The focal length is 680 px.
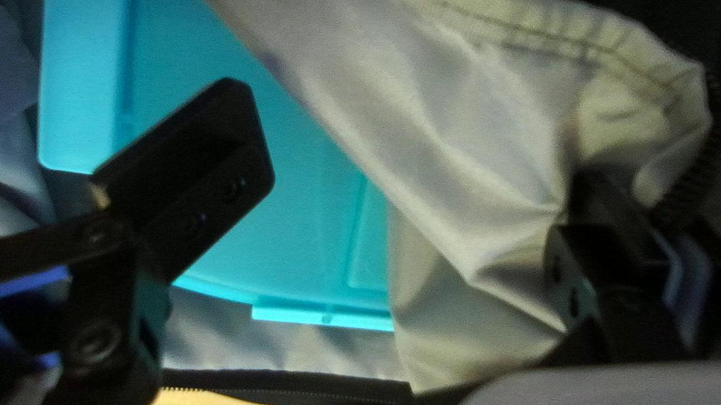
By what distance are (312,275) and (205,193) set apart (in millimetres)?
102

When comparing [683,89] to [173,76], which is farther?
[173,76]

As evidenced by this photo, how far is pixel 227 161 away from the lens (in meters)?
0.149

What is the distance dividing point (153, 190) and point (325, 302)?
0.117 meters

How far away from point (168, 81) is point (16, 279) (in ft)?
0.381

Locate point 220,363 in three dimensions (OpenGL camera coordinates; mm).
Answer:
(-56, -65, -271)

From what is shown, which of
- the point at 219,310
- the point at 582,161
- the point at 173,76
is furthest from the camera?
the point at 219,310

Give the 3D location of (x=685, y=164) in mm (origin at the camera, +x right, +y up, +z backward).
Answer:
(67, 8, -141)

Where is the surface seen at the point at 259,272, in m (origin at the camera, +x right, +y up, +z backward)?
(-0.036, -0.025, -0.238)

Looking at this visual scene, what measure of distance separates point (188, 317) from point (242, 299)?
0.100 feet

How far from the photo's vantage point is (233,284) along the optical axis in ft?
0.780

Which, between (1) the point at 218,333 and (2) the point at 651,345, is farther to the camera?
(1) the point at 218,333

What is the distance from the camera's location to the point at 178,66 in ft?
0.717

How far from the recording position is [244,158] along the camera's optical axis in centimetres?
15.3

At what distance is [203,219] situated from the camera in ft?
0.475

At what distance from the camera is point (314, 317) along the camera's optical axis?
246 mm

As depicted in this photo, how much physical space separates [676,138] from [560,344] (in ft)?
0.187

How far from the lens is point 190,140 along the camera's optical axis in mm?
146

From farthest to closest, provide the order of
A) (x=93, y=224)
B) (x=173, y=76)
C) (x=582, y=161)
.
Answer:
(x=173, y=76) → (x=582, y=161) → (x=93, y=224)

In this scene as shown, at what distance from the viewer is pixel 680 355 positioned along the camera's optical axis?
10.2cm

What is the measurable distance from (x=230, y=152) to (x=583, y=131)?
0.251 feet

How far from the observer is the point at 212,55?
0.722 ft

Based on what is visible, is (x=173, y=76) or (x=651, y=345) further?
(x=173, y=76)
